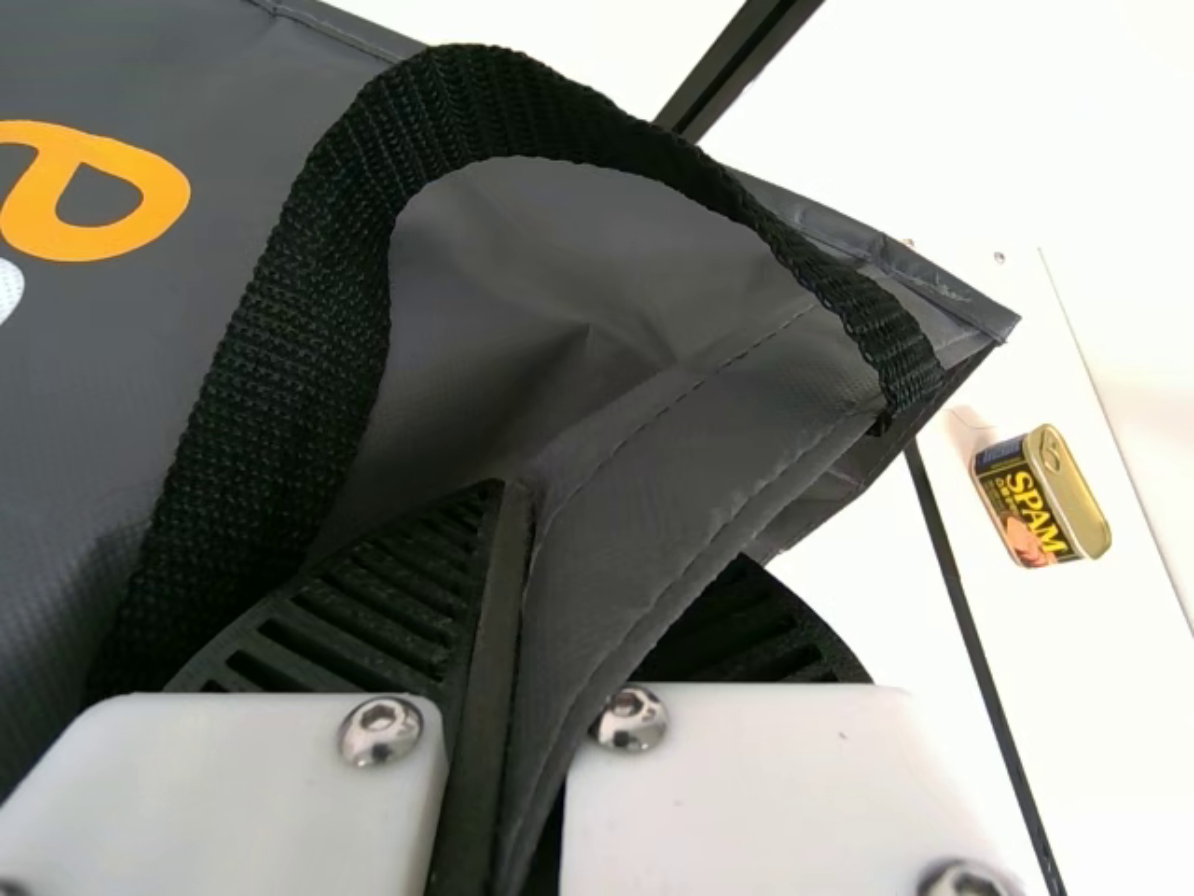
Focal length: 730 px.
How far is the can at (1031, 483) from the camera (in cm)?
49.4
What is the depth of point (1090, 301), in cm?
68.4
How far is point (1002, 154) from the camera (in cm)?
54.8
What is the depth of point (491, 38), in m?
0.349
